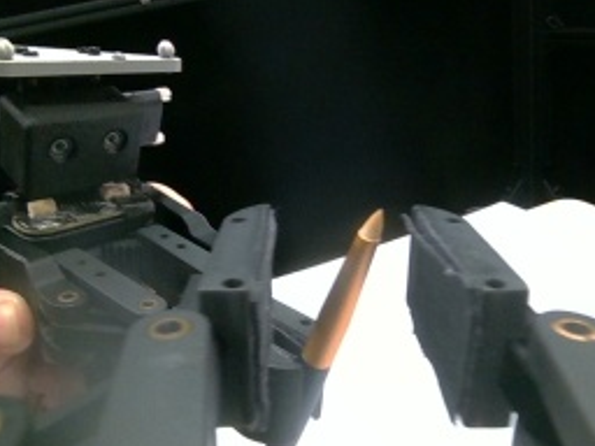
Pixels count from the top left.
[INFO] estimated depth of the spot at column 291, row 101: 1.36 meters
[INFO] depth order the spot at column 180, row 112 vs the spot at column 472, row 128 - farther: the spot at column 472, row 128
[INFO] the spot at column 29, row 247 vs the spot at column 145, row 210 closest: the spot at column 29, row 247
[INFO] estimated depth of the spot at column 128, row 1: 1.15 meters
